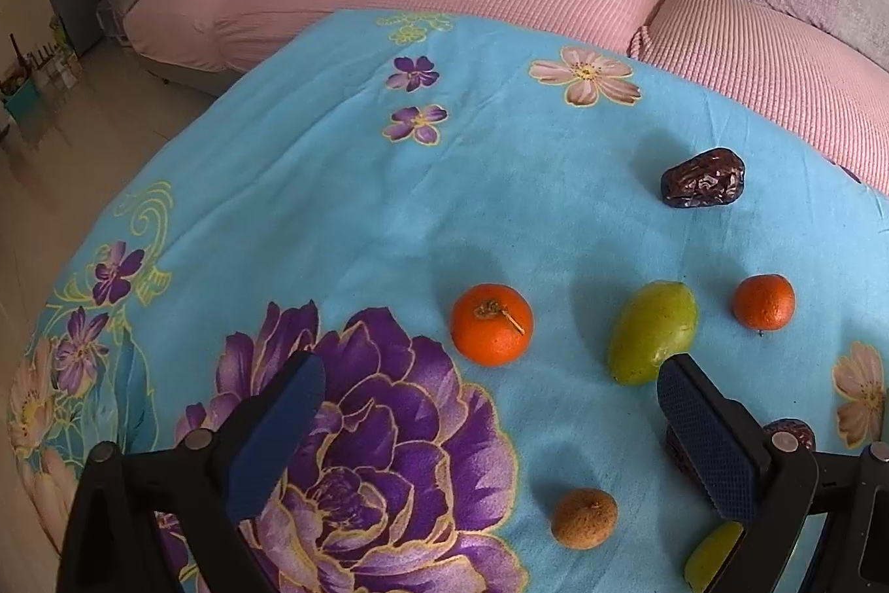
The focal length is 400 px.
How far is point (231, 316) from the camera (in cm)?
17.5
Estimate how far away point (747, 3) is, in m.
0.466
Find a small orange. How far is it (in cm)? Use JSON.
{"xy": [489, 328], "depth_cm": 15.8}
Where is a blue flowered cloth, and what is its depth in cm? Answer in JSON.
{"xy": [399, 160], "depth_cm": 23.9}
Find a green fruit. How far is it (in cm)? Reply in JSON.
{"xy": [657, 323], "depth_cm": 15.3}
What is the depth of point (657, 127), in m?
0.261
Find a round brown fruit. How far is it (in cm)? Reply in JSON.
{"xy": [587, 514], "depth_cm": 11.7}
